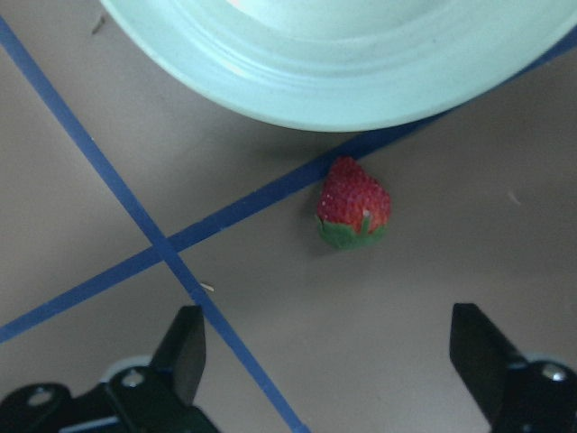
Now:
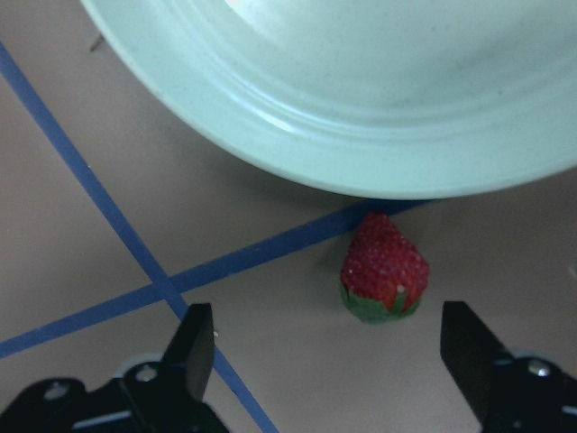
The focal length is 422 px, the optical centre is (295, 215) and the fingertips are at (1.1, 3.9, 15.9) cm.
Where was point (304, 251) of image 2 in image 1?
[285, 200]
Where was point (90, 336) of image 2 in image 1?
[95, 305]
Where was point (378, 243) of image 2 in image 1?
[345, 178]
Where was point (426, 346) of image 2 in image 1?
[396, 268]
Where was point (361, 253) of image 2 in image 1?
[332, 188]
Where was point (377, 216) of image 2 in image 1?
[344, 159]
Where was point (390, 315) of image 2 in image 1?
[359, 237]
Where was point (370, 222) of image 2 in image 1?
[339, 164]
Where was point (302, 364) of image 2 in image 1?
[290, 308]
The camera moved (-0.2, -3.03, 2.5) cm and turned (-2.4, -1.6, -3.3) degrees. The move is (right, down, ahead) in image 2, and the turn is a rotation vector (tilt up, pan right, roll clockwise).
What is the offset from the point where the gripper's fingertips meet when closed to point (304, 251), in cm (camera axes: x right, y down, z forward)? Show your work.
Match in image 1: (285, 200)
Lens distortion: small
With the camera's turn undone = (285, 200) rotated by (2.4, 1.6, 3.3) degrees = (298, 182)
Parallax in y = 182 - 251 = -69 px
Pixels from centre = 182 - 215 = -33 px
Depth = (focal length * move down - pixels from centre * move ahead) / parallax = (422 * (-3.03) - (-33) * 2.5) / (-69) = (-1278.66 - (-82.5)) / (-69) = -1196.16 / (-69) = 17.3 cm
Right of the camera = (x - centre x) * depth / focal length = (304 - 295) * 17.3 / 422 = 0.4 cm
Down from the camera = (y - centre y) * depth / focal length = (251 - 215) * 17.3 / 422 = 1.5 cm
From the fingertips = (right, down, depth) - fingertips = (0.4, 1.5, 17.3) - (1.1, 3.9, 15.9) = (-0.7, -2.4, 1.4) cm
Between the fingers? no
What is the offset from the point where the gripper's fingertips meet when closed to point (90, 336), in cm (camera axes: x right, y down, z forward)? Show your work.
Match in image 1: (95, 305)
Lens distortion: small
With the camera's turn undone = (95, 305) rotated by (2.4, 1.6, 3.3) degrees = (106, 275)
Parallax in y = 275 - 336 = -61 px
Pixels from centre = 275 - 215 = 60 px
Depth = (focal length * move down - pixels from centre * move ahead) / parallax = (422 * (-3.03) - 60 * 2.5) / (-61) = (-1278.66 - 150) / (-61) = -1428.66 / (-61) = 23.4 cm
Right of the camera = (x - centre x) * depth / focal length = (90 - 295) * 23.4 / 422 = -11.4 cm
Down from the camera = (y - centre y) * depth / focal length = (336 - 215) * 23.4 / 422 = 6.7 cm
From the fingertips = (right, down, depth) - fingertips = (-11.4, 6.7, 23.4) - (1.1, 3.9, 15.9) = (-12.5, 2.8, 7.5) cm
Between the fingers? no
